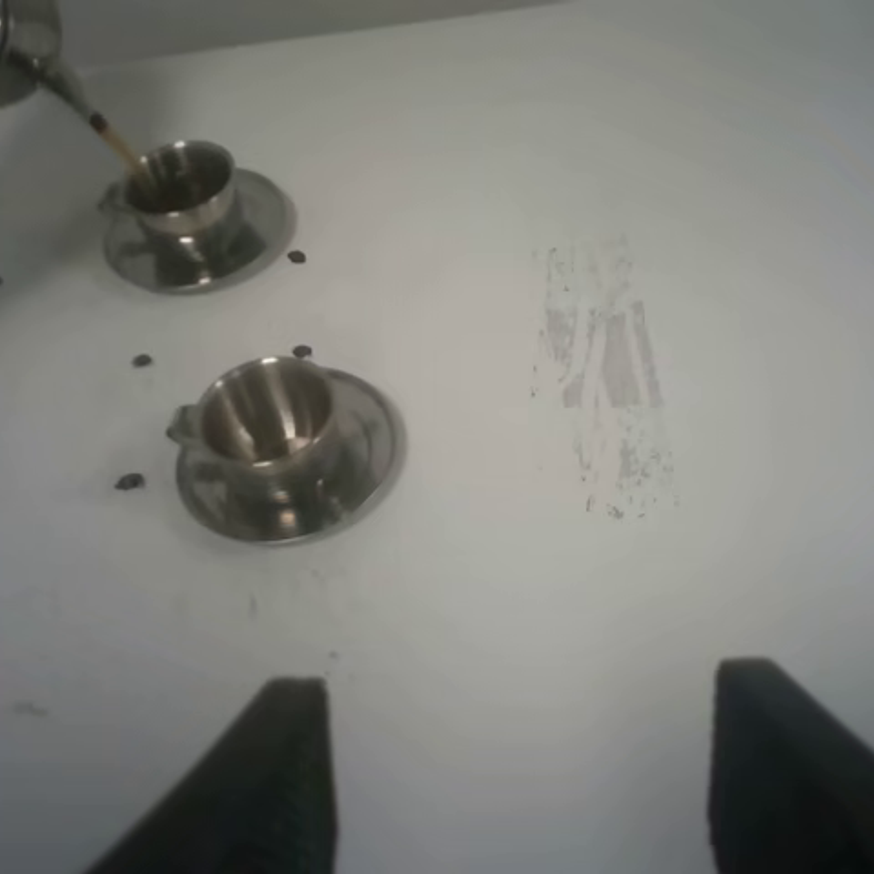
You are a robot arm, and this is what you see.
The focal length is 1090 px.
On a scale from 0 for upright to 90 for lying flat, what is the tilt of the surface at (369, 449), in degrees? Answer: 67
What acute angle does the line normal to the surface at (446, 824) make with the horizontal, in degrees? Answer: 90
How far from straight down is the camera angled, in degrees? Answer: 41
